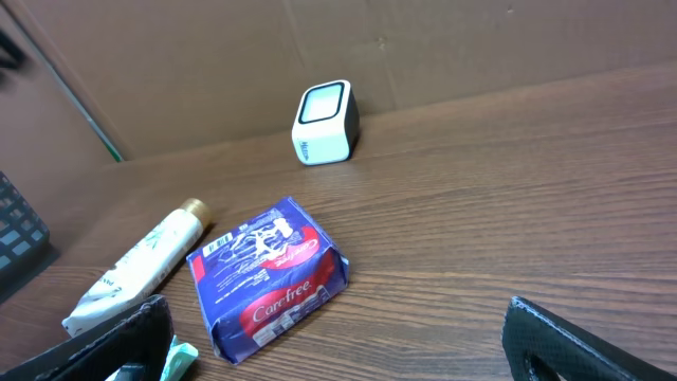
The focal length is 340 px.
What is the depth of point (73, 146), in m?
0.986
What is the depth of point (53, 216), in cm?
78.2
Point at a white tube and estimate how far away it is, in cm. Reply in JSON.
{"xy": [130, 280], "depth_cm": 38.3}
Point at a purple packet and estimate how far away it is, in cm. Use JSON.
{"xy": [271, 270], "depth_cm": 29.5}
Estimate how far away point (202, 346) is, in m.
0.323
